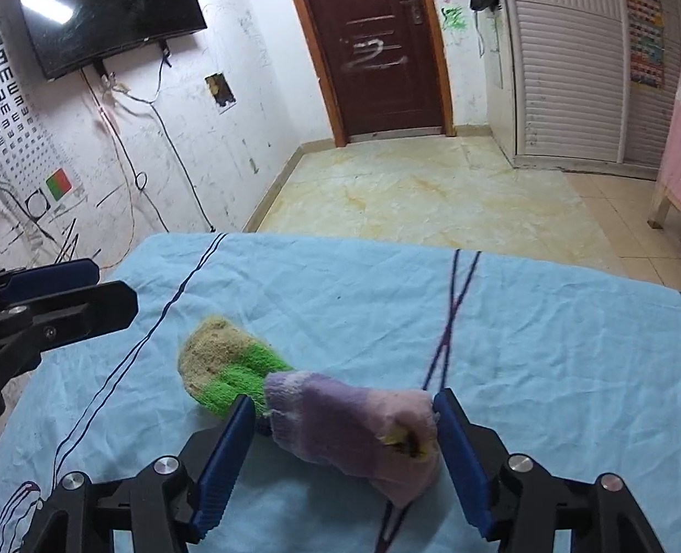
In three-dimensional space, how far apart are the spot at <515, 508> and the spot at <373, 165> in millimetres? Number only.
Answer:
2180
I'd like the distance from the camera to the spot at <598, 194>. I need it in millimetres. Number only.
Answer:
1430
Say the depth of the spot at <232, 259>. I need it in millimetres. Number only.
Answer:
259
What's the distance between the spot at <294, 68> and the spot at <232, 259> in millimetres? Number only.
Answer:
2360
